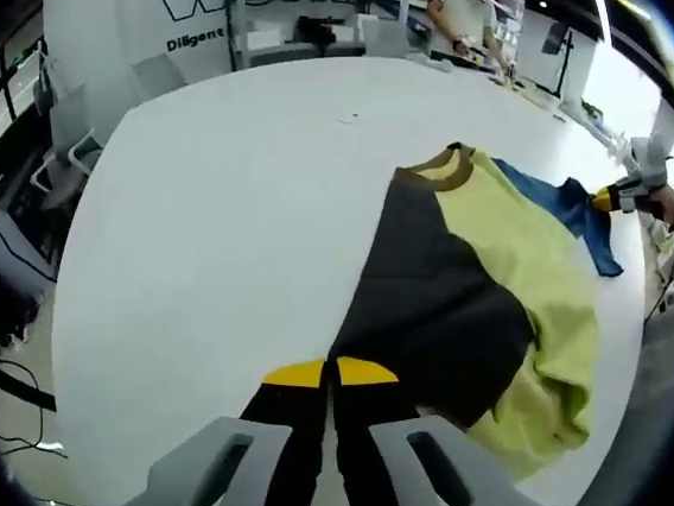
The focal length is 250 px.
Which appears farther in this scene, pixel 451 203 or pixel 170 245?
pixel 451 203

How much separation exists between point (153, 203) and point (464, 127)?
1.857ft

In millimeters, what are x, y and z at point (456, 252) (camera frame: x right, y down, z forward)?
(87, 0, 169)

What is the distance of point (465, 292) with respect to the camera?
145mm

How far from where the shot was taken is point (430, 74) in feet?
2.756

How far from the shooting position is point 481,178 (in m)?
0.227

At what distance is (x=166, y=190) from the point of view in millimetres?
213

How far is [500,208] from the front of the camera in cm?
20.4

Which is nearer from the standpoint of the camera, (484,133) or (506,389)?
(506,389)

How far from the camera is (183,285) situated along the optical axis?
159mm

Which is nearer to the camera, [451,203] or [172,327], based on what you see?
[172,327]

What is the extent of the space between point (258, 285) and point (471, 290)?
0.475ft

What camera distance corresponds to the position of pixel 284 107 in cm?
35.9

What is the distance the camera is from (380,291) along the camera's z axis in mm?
153

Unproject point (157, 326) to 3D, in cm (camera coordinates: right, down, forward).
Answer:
(-12.4, 5.2, 13.7)

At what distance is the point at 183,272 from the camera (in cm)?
16.5

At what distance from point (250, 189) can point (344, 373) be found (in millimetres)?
193

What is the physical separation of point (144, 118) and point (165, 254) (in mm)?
378

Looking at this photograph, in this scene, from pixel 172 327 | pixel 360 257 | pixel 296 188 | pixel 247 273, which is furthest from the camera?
pixel 296 188

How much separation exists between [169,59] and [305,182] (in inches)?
66.05

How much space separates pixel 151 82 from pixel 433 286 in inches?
72.67

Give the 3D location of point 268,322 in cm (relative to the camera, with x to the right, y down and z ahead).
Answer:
(-4.4, 4.5, 15.5)

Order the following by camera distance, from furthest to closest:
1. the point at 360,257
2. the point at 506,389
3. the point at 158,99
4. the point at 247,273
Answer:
the point at 158,99 > the point at 360,257 > the point at 247,273 > the point at 506,389
